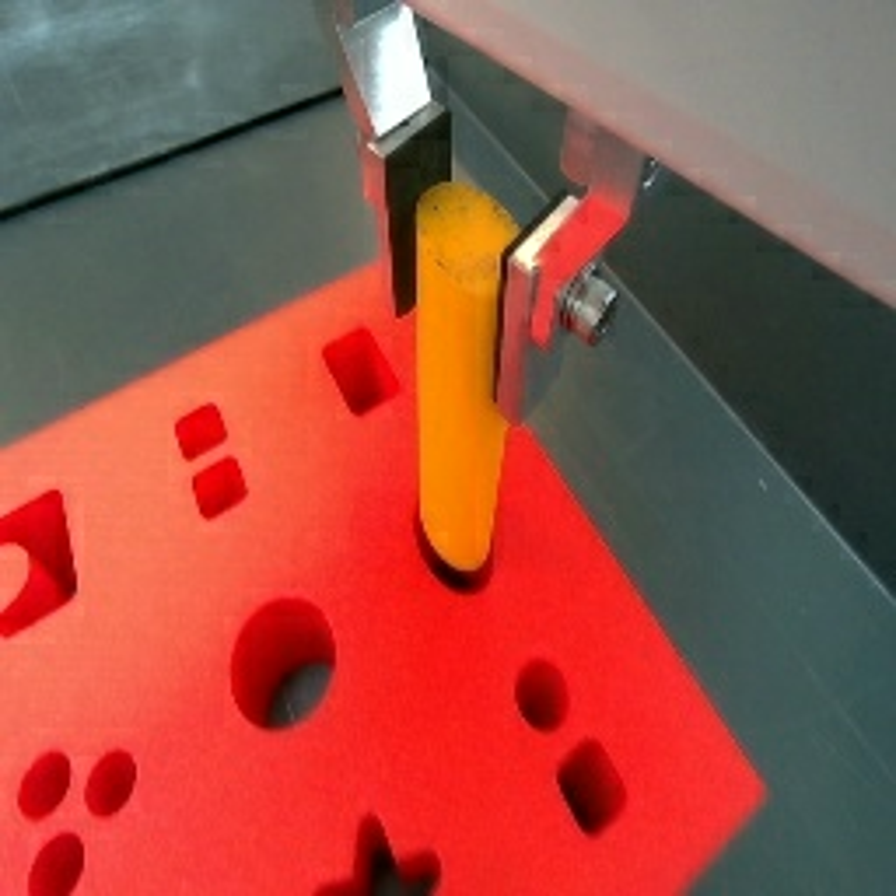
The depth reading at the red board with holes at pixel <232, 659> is 18.5 cm.
